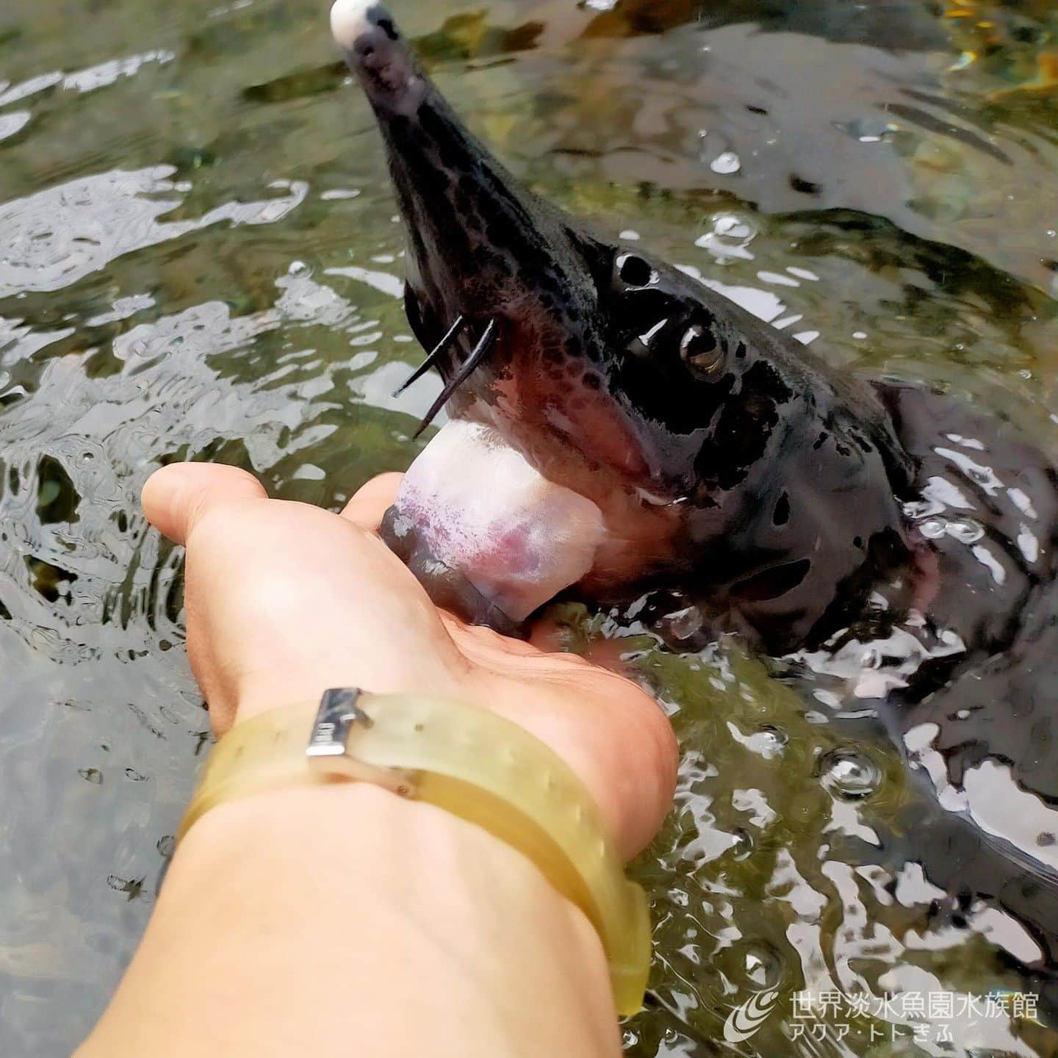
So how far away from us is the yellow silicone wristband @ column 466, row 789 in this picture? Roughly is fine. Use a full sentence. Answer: From the viewpoint of this photo, the yellow silicone wristband @ column 466, row 789 is 0.23 m away.
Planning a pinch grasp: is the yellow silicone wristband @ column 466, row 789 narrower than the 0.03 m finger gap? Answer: Yes.
